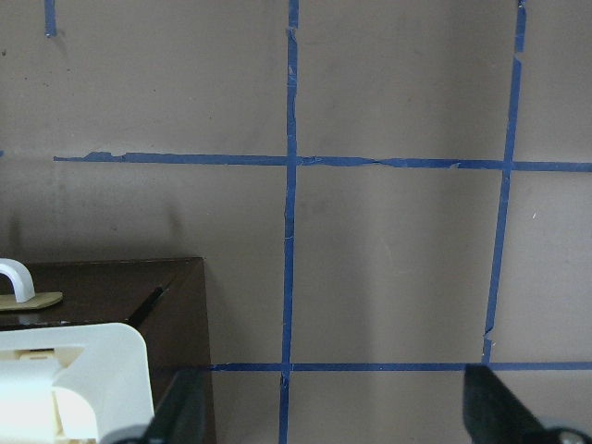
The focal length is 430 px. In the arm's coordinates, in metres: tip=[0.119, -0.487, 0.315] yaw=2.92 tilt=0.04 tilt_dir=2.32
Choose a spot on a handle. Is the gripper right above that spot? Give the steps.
Handle: at (21, 279)
Spot straight below the gripper: (300, 241)
Gap right in the image ~ -0.231 m
Gap up in the image ~ -0.005 m
Image right, in the arm's axes = (cos(yaw), sin(yaw)) = (cos(2.92), sin(2.92)) = (-0.976, 0.220)
Image up, in the arm's axes = (-sin(yaw), cos(yaw)) = (-0.220, -0.976)
Move = gap right * image right + gap up * image up = -0.231 * (-0.976, 0.220) + (-0.005) * (-0.220, -0.976) = (0.227, -0.046) m
New position = tip + move = (0.119, -0.487) + (0.227, -0.046) = (0.346, -0.533) m
Length of the move = sqrt(0.227**2 + (-0.046)**2) = 0.232 m
Lined up (within 0.02 m)? 0.232 >= 0.02, so no
